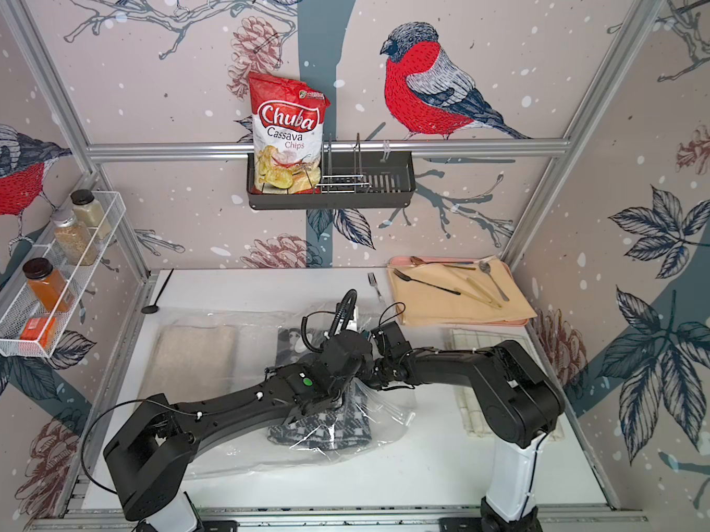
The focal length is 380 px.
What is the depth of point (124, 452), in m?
0.46
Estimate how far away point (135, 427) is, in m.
0.46
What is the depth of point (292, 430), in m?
0.84
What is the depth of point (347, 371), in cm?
61.7
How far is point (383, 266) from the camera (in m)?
1.26
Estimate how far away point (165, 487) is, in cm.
44.1
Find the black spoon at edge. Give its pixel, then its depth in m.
(152, 309), 1.141 m
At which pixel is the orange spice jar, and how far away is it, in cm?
(48, 288), 68.2 cm
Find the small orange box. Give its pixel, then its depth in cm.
(44, 327), 65.2 cm
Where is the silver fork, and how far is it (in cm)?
(372, 280), 120.5 cm
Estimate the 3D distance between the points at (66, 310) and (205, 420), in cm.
44.1
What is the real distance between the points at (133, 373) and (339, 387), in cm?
63.9
